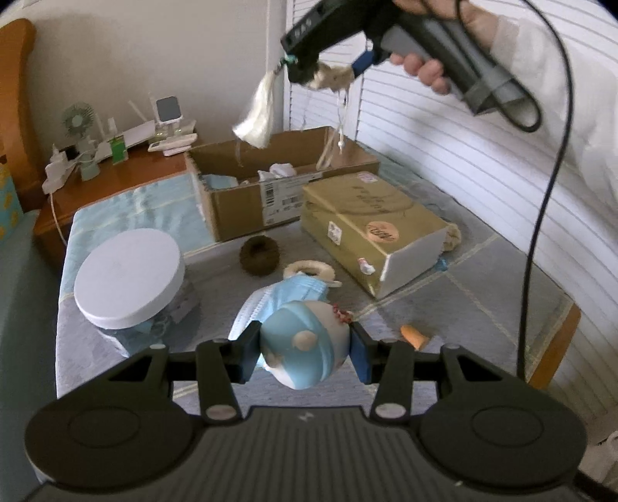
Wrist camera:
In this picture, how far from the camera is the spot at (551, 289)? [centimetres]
27.5 centimetres.

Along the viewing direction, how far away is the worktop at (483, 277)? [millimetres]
291 millimetres.

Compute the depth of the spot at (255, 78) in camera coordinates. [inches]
33.8 inches.

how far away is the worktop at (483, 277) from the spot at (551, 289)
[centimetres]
11.9 centimetres.

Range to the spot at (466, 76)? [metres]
0.142 metres.

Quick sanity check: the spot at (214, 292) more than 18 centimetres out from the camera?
Yes.

